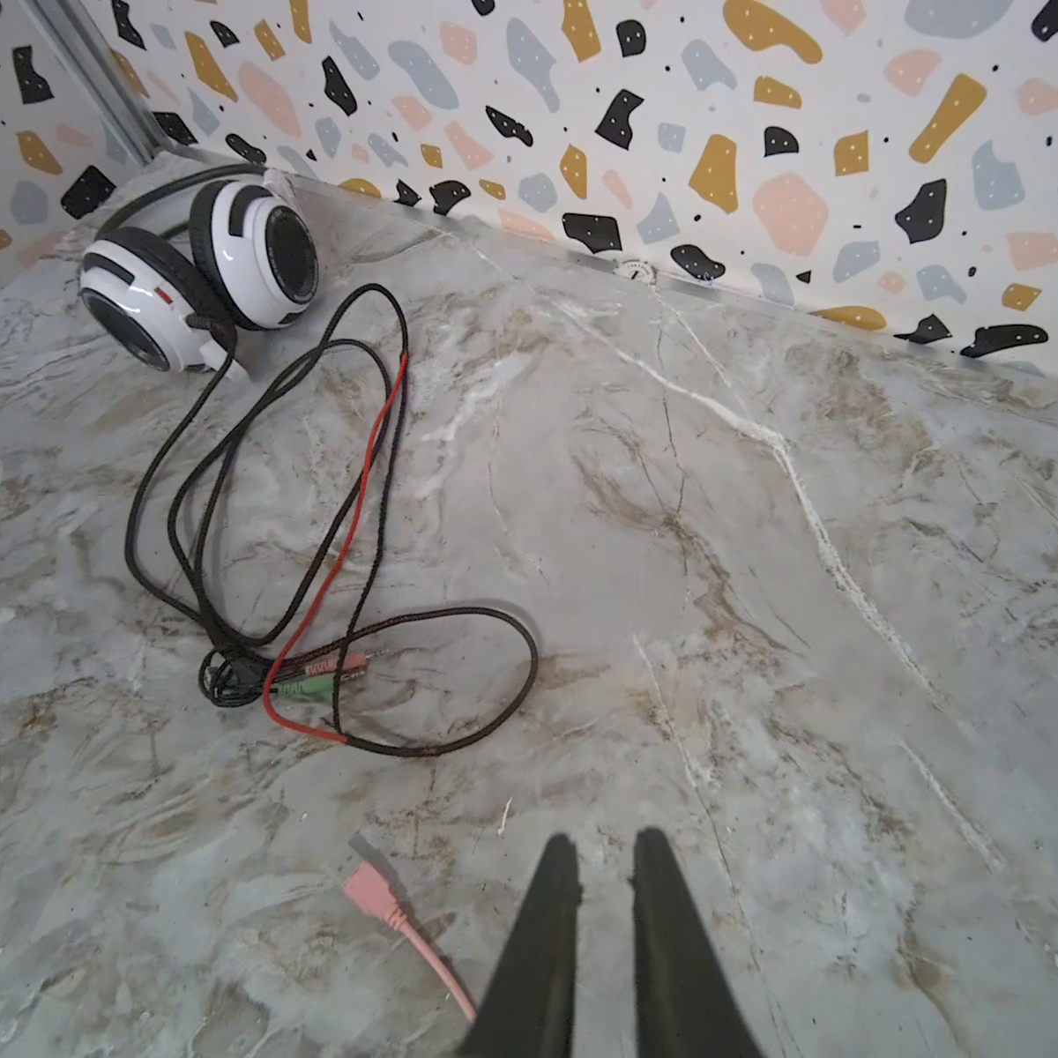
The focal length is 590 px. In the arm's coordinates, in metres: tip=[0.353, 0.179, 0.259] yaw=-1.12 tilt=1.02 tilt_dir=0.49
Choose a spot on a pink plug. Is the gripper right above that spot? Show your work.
Pink plug: at (369, 890)
Spot straight below the gripper: (627, 898)
Error right in the image ≈ -0.133 m
Error up in the image ≈ 0.005 m
Image right, in the arm's axes = (cos(yaw), sin(yaw)) = (cos(-1.12), sin(-1.12)) = (0.436, -0.900)
Image up, in the arm's axes = (-sin(yaw), cos(yaw)) = (0.900, 0.436)
Move = error right · image right + error up · image up = -0.133 · (0.436, -0.900) + 0.005 · (0.900, 0.436) = (-0.053, 0.122) m
Target = tip + move = (0.353, 0.179) + (-0.053, 0.122) = (0.300, 0.301) m
Length of the move = √((-0.053)² + 0.122²) = 0.133 m
Lined up (within 0.02 m)? 0.133 ≥ 0.02, so no
